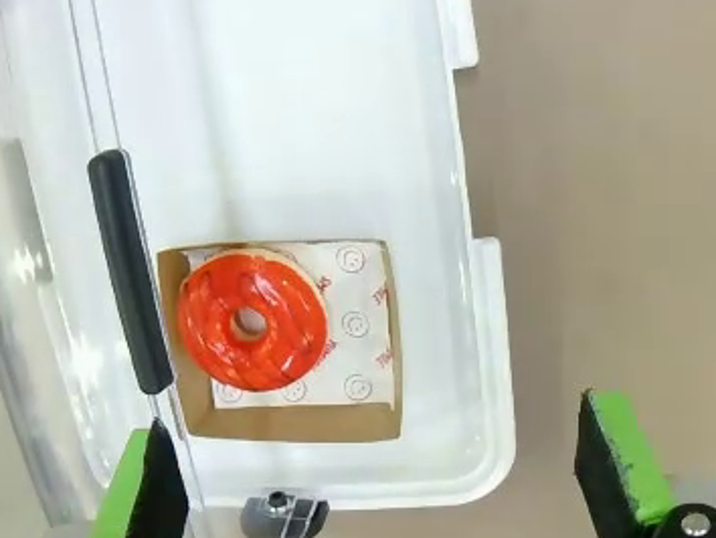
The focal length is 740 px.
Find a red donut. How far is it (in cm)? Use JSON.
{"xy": [253, 314], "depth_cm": 44.5}
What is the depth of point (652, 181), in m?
0.410
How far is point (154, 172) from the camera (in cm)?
46.0
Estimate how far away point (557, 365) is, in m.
0.448
